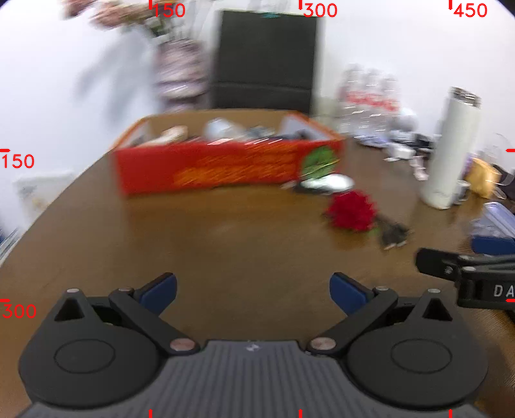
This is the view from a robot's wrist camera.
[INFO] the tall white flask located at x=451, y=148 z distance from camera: 27.9 cm
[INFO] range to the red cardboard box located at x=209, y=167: 30.6 cm
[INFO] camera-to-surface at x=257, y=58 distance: 48.5 cm
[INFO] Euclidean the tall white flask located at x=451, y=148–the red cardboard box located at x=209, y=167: 37.8 cm
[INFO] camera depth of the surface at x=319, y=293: 19.4 cm
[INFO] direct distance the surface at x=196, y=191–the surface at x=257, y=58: 38.7 cm
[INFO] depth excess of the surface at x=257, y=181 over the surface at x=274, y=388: 29.3 cm
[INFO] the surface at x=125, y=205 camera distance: 28.9 cm
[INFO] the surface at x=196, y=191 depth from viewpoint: 32.4 cm
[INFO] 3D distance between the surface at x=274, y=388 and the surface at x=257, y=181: 30.6 cm
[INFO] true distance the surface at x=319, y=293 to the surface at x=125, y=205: 25.9 cm
